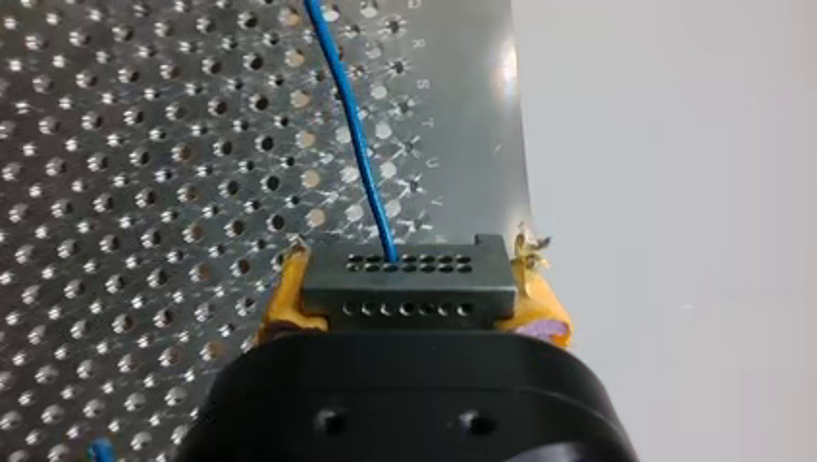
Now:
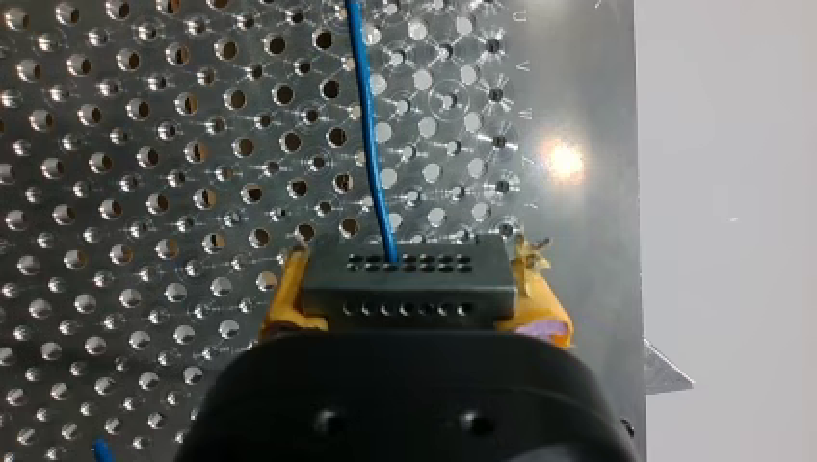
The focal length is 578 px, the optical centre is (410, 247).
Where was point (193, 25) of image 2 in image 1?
[161, 175]
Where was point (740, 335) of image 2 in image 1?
[650, 429]
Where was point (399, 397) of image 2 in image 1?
on the gripper
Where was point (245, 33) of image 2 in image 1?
[205, 180]
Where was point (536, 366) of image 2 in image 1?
on the gripper
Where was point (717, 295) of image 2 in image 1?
[625, 392]
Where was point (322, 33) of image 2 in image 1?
[270, 179]
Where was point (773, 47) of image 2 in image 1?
[652, 179]
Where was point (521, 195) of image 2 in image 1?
hidden
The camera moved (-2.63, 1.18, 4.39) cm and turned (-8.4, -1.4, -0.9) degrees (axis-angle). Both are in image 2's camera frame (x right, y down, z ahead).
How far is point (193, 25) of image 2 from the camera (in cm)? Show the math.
Same point in image 1: (161, 175)
Lens distortion: small
With the camera's turn undone = (161, 175) rotated by (8.4, 1.4, 0.9) degrees = (172, 84)
Parallax in y = 84 - 25 = 59 px
Pixels from centre = 84 - 247 = -163 px
Depth = (focal length · move down - pixels from centre · move ahead) / parallax = (578 · 1.18 - (-163) · 4.39) / 59 = (682.04 - (-715.57)) / 59 = 1397.61 / 59 = 23.7 cm
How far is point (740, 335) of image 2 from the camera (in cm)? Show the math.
Same point in image 1: (650, 429)
Lens distortion: small
With the camera's turn undone = (650, 429) rotated by (8.4, 1.4, 0.9) degrees = (656, 344)
Parallax in x = 656 - 740 = -84 px
Pixels from centre = 656 - 410 = 246 px
Depth = (focal length · move right - pixels from centre · move ahead) / parallax = (578 · (-2.63) - 246 · 4.39) / (-84) = (-1520.14 - 1079.94) / (-84) = -2600.08 / (-84) = 31.0 cm
